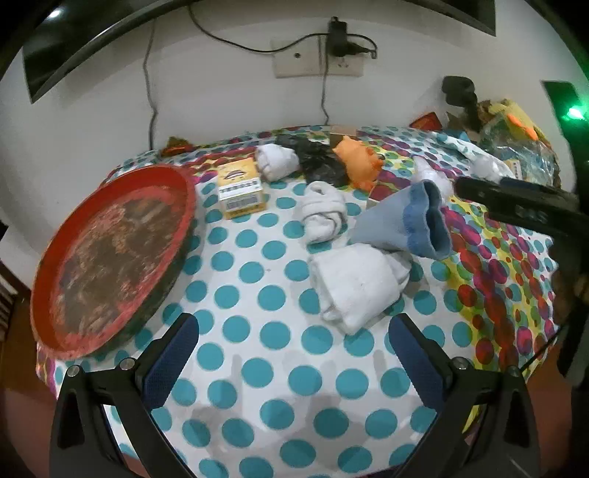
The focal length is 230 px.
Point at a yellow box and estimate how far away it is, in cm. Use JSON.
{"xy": [240, 188], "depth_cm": 24.8}
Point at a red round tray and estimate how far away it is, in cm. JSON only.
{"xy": [115, 257], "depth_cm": 23.6}
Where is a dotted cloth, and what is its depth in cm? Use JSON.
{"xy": [272, 394], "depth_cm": 14.2}
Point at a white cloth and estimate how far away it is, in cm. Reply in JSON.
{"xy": [356, 281], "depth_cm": 15.3}
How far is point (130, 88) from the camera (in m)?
0.28
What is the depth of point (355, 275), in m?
0.15
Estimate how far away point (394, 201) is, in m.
0.16
